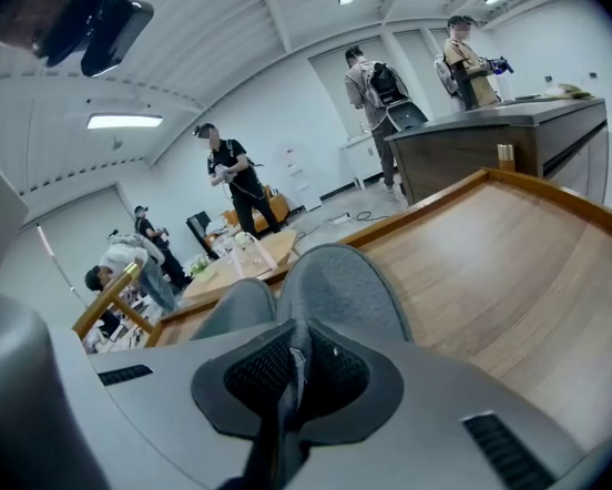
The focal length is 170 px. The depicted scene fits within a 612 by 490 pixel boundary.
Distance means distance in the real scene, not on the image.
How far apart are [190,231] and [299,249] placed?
323.6 cm

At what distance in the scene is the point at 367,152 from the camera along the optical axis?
7.577 ft

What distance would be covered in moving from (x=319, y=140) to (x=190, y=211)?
125.80 inches

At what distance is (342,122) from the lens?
2489 mm

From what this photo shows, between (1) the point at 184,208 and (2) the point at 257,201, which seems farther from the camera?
(1) the point at 184,208

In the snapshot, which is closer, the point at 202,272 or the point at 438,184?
the point at 438,184

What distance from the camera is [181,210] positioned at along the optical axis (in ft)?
10.981

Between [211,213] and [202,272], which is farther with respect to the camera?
[211,213]

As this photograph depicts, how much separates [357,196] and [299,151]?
52.62 inches

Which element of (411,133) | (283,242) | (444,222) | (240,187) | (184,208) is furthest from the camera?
(184,208)

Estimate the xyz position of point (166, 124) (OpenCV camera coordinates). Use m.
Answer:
(-2.638, -2.276, 2.182)

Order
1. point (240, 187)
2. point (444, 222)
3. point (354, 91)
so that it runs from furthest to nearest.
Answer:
point (240, 187)
point (354, 91)
point (444, 222)

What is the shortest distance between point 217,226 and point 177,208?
1.291m

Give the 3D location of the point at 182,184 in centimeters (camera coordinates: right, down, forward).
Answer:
(-272.3, -132.2, 305.8)

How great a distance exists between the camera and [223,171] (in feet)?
4.969

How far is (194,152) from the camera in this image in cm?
274.5

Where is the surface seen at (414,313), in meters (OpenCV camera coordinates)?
(0.082, 0.052, 0.110)

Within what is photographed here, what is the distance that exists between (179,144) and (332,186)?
3309 millimetres

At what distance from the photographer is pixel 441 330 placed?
0.089 meters

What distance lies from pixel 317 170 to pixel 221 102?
7.388 feet

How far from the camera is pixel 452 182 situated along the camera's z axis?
0.952 ft

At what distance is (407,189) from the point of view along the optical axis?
529 mm

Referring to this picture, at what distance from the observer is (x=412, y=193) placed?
508mm
